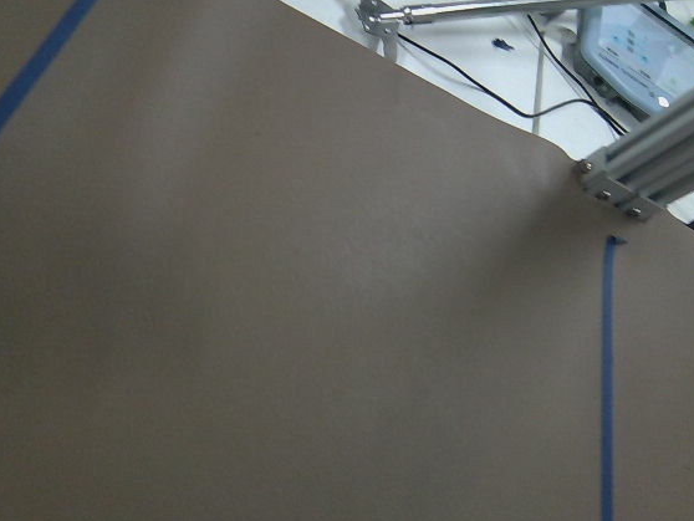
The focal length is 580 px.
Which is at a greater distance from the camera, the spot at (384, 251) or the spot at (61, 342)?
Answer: The spot at (384, 251).
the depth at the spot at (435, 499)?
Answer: 314 mm.
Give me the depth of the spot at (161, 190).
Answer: 307 mm.
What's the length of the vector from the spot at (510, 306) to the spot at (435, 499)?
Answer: 140 mm.
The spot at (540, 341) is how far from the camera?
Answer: 393 mm.
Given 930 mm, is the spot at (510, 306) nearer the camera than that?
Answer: Yes.
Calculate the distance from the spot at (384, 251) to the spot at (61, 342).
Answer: 189 mm.
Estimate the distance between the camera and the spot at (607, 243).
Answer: 465 mm.
